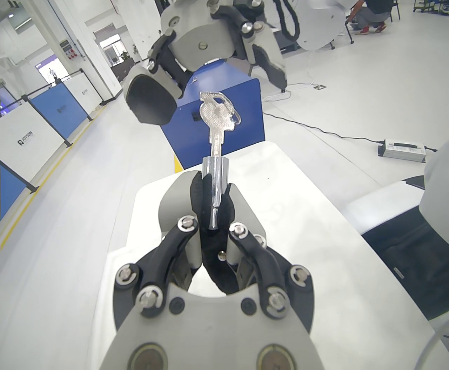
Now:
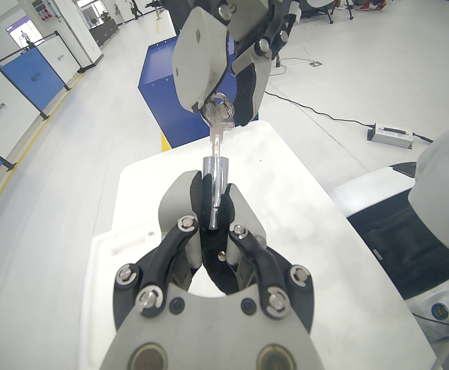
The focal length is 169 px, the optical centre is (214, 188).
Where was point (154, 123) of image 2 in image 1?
[167, 148]
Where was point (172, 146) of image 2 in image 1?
[184, 168]
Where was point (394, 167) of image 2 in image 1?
[407, 181]
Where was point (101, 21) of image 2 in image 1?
[121, 60]
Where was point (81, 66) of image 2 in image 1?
[103, 99]
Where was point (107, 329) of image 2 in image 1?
hidden
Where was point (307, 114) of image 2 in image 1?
[314, 133]
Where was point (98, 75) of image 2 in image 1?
[118, 107]
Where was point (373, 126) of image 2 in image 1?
[383, 142]
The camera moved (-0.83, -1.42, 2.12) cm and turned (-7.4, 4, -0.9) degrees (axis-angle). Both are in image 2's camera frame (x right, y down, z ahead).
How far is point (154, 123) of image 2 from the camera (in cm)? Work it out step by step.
Same point in image 1: (167, 148)
Lens distortion: small
Corrected for the turn = (167, 148) rotated by (7.4, -4, 0.9) degrees = (153, 122)
Disparity in x = 153 - 154 = -1 px, too small to triangulate
Depth by eye ≈ 198.0 cm
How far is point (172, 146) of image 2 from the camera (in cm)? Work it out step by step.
Same point in image 1: (184, 168)
Lens distortion: small
Corrected for the turn = (184, 168) rotated by (7.4, -4, 0.9) degrees = (171, 144)
Disparity in y = 144 - 146 = -2 px, too small to triangulate
Depth by eye ≈ 73.9 cm
